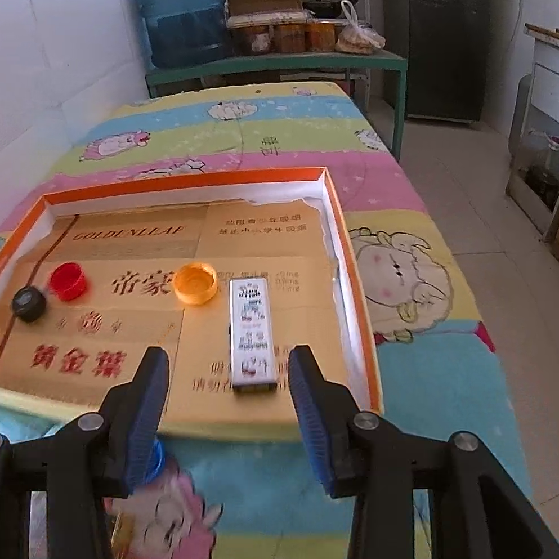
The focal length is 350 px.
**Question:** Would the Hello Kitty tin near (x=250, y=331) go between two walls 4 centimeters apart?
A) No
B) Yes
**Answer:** B

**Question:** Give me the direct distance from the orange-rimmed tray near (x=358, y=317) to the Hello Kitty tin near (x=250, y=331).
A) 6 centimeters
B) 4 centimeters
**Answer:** A

